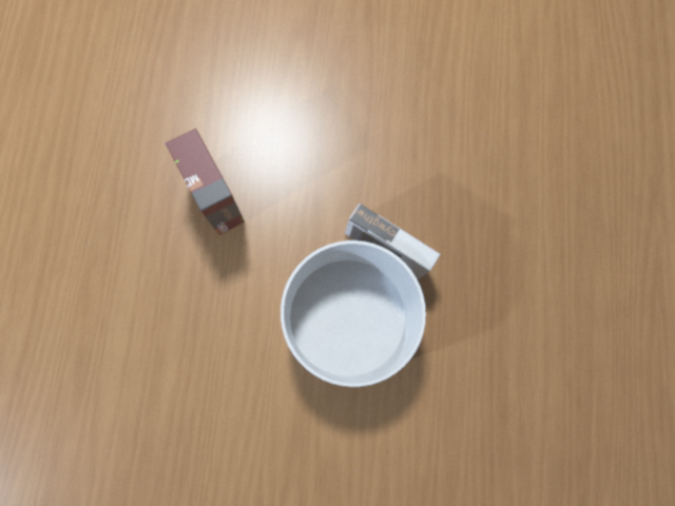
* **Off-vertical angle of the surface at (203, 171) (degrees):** 90
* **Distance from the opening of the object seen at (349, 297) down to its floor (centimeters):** 6.3
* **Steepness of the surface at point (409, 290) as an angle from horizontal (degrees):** 87
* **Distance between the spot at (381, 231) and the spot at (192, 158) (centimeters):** 17.0
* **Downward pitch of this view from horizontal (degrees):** 79
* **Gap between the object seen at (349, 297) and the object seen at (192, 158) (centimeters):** 7.6
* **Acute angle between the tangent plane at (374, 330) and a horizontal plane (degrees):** 0
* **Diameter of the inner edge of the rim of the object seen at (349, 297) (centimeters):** 11.6
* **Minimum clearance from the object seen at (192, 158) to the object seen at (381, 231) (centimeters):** 9.8
